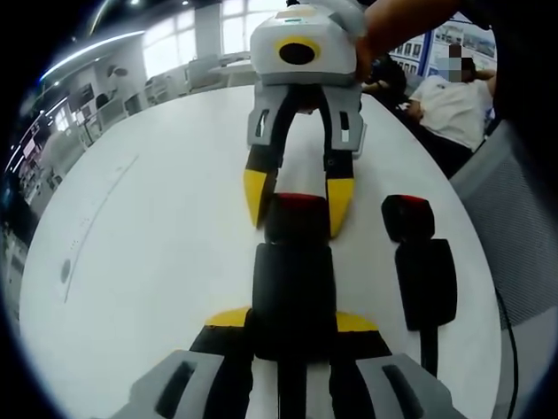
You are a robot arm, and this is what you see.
<question>Which one is closer to the lens, the spot at (156, 259) or the spot at (172, 337), in this image?</question>
<answer>The spot at (172, 337) sits closer.</answer>
<question>Distance of the spot at (226, 314) from the lens?</question>
<answer>About 9.4 cm.</answer>
<question>Need depth of the spot at (174, 241) from the camera.</question>
<answer>I'd estimate 16.1 cm.</answer>
<question>what depth is the spot at (414, 355) at</question>
<answer>Depth: 8.4 cm.</answer>
<question>The spot at (183, 129) is how far from the camera?</question>
<answer>It's 33.5 cm away.</answer>
<question>The spot at (132, 265) is how far from the camera?</question>
<answer>Estimated at 14.2 cm.</answer>
